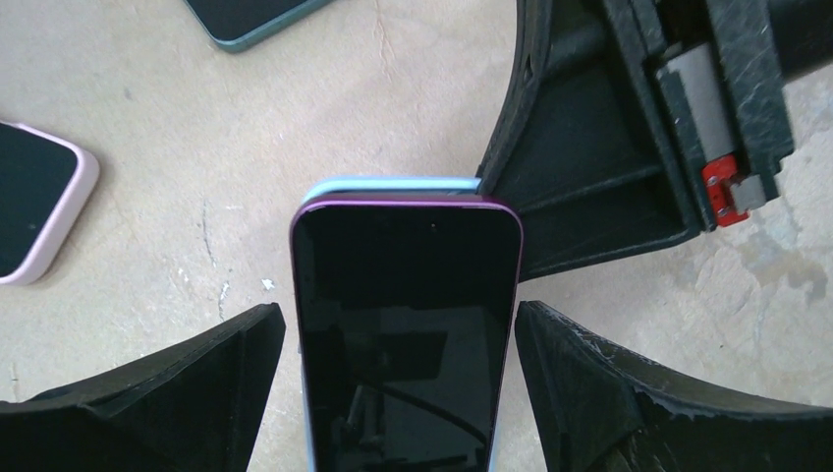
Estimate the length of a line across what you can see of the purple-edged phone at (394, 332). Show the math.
Actual span ≈ 6.9 cm
Edge pixels: (300, 332), (509, 332)
Span in the image = 509 − 300 = 209 px
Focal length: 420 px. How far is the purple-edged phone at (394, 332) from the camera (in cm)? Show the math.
Distance from the camera = focal length × actual span ÷ span in the image = 420 × 6.9 ÷ 209 = 13.9 cm
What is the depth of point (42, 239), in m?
0.20
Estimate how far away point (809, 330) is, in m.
0.22
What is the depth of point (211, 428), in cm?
9.7
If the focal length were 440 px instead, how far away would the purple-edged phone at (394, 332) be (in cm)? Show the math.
Distance from the camera = focal length × actual span ÷ span in the image = 440 × 6.9 ÷ 209 = 14.5 cm
